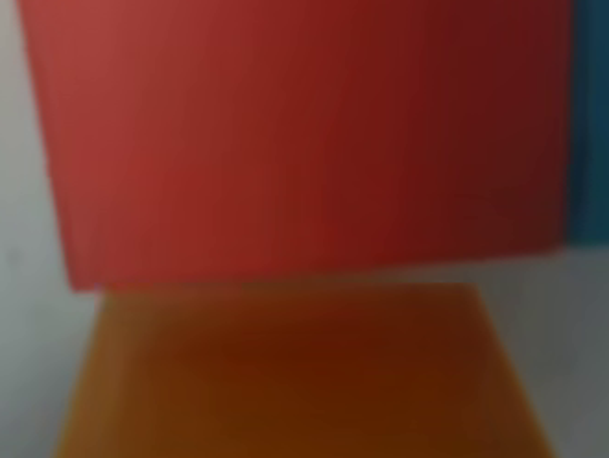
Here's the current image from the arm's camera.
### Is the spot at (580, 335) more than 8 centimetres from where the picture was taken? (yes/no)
Yes.

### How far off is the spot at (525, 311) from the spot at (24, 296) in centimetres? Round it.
7

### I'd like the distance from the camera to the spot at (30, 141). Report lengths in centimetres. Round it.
14

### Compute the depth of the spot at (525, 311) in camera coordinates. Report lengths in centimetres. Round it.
15

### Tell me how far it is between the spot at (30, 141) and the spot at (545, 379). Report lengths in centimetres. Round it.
8

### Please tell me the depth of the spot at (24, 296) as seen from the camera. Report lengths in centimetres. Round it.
14

